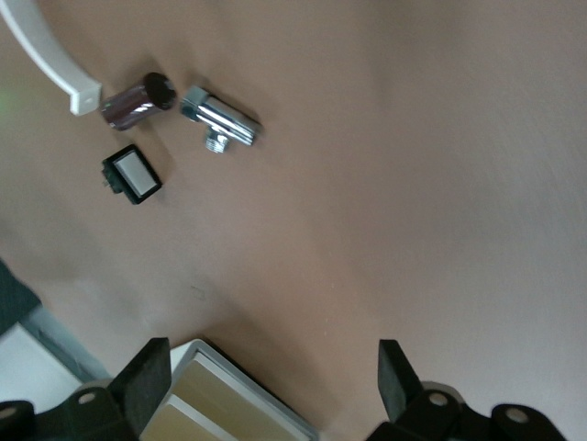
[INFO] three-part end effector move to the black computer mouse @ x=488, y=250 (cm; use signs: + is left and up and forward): Black computer mouse not visible.
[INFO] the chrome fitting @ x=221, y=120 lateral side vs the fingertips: left
